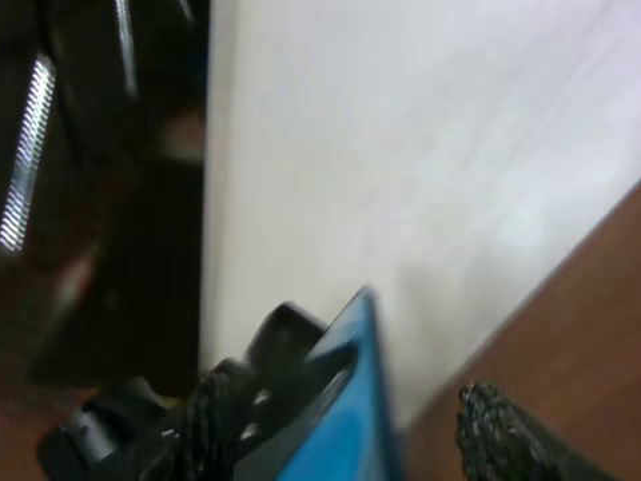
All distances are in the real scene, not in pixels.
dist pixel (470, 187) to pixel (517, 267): 13.6 cm.
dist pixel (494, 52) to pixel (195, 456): 32.8 cm.
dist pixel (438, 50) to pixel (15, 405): 200.6 cm.
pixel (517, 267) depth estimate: 47.3 cm.
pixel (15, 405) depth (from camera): 170.7 cm.
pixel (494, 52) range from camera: 30.9 cm.
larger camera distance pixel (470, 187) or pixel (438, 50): Pixel (470, 187).
